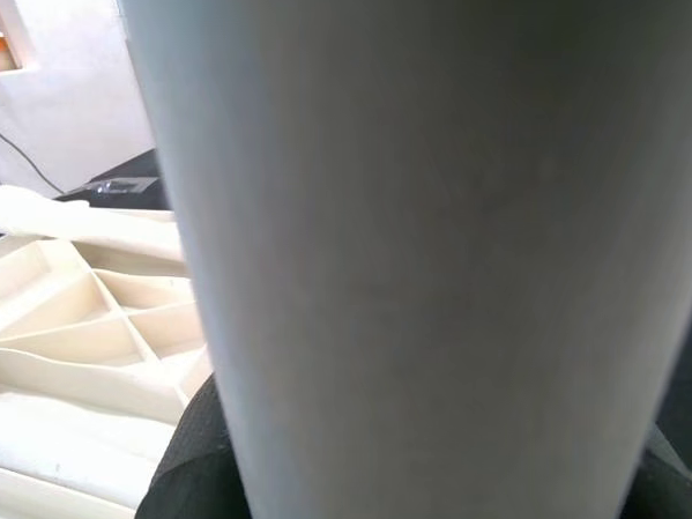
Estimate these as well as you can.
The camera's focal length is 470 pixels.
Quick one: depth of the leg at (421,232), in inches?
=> 1.7 in.
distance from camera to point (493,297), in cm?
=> 4.6 cm.
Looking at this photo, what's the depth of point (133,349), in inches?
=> 10.8 in.
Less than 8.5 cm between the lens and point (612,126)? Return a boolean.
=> True
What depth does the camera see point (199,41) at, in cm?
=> 4.4 cm.
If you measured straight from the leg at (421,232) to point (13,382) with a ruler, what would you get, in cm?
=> 28.9 cm.
